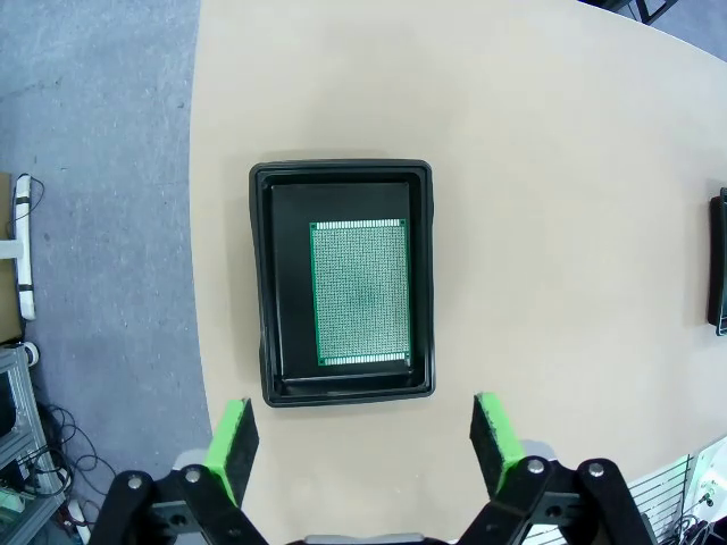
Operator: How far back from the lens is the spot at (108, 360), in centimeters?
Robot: ~113.7 cm
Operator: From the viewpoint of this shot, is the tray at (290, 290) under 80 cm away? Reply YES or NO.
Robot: YES
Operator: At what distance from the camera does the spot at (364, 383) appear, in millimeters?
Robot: ~336 mm
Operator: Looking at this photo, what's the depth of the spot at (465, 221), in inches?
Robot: ~13.7 in
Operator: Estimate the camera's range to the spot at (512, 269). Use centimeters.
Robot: ~35.8 cm
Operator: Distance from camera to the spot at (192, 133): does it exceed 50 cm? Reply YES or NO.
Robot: NO
